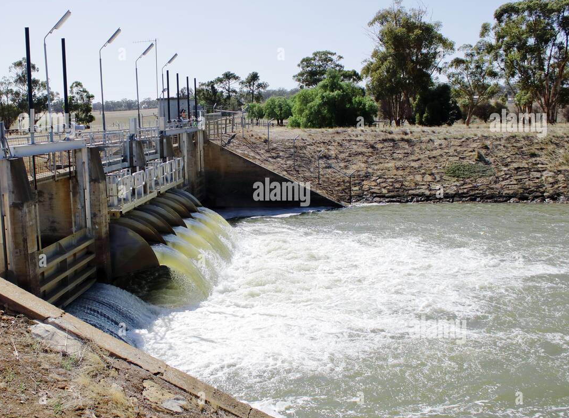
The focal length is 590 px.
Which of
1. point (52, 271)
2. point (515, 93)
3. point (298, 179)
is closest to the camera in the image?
point (52, 271)

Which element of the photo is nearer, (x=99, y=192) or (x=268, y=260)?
(x=99, y=192)

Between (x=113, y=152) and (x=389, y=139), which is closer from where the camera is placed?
(x=113, y=152)

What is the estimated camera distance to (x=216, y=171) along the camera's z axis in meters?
31.6

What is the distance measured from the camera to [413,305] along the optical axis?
15078 millimetres

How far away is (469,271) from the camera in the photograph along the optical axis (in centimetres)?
1821

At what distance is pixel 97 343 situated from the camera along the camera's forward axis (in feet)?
28.7

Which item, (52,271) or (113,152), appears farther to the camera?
(113,152)

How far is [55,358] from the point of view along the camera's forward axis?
808 centimetres

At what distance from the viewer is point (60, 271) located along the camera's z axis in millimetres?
13885

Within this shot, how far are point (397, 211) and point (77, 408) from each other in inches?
970

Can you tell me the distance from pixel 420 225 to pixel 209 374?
1700 centimetres

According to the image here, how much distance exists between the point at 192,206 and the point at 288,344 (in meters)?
12.2

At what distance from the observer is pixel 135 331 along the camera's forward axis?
12816 mm

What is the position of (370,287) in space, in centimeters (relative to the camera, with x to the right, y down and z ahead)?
(243, 221, 1667)

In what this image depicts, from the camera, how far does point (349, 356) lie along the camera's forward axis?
11.9 meters

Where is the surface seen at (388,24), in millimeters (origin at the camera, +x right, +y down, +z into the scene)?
(9345, -16615, 53401)

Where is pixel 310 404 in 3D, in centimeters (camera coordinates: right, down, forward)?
(45, 333, 1001)

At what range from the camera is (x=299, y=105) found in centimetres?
5934

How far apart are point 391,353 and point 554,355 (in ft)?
10.8

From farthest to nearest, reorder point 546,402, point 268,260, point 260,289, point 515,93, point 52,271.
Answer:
point 515,93, point 268,260, point 260,289, point 52,271, point 546,402

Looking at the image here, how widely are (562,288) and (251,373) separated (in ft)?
32.4

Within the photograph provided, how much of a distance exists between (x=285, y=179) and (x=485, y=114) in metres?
45.3
